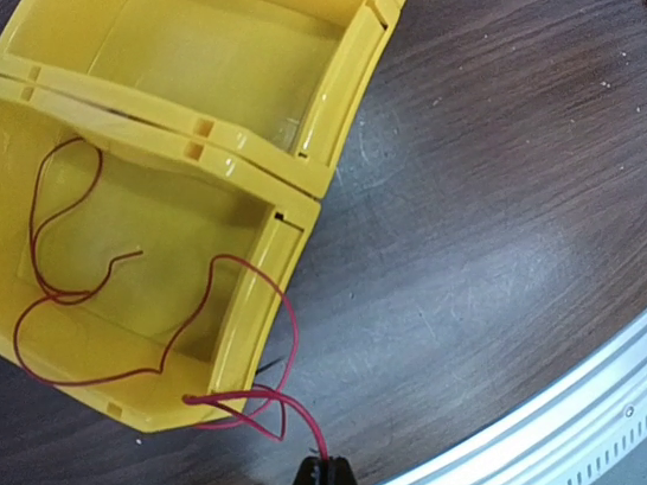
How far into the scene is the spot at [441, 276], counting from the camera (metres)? 0.237
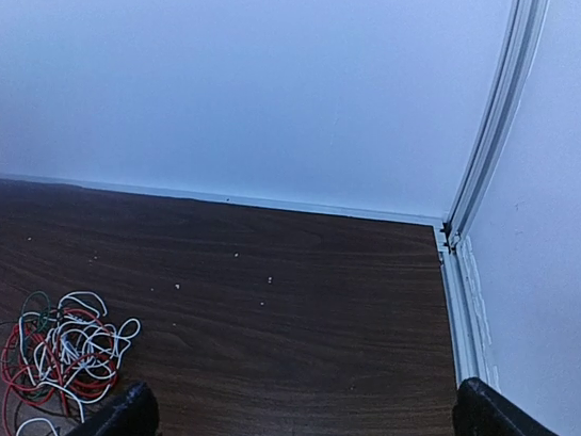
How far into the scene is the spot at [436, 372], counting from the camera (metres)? 0.338
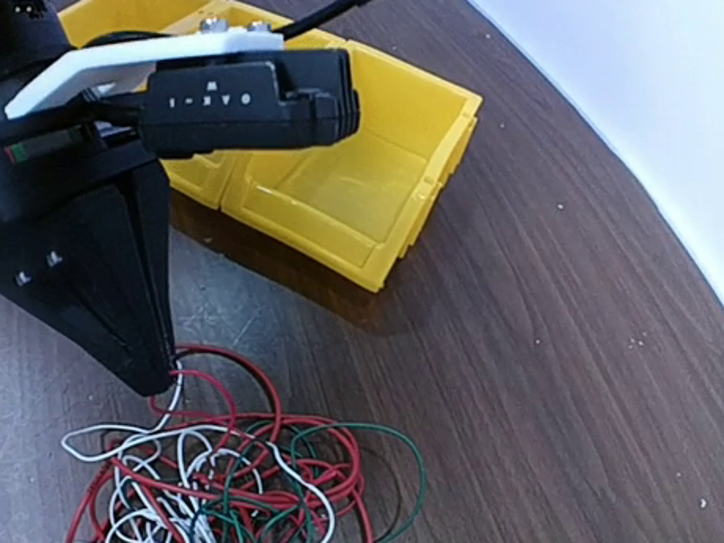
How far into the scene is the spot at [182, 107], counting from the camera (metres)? 0.120
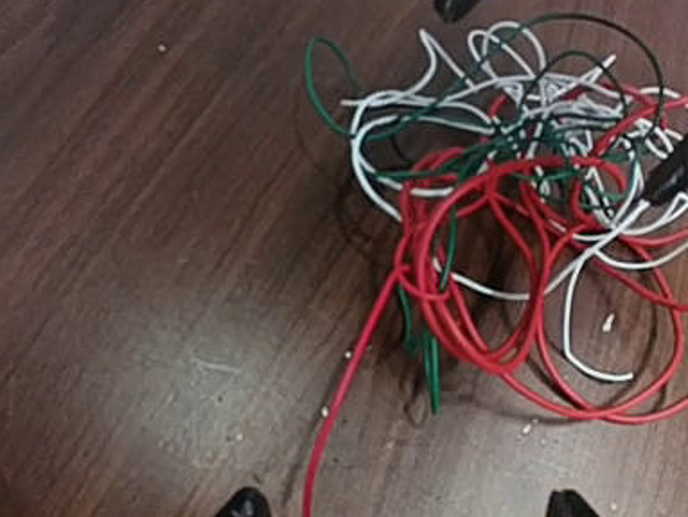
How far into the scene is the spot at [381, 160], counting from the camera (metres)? 0.242
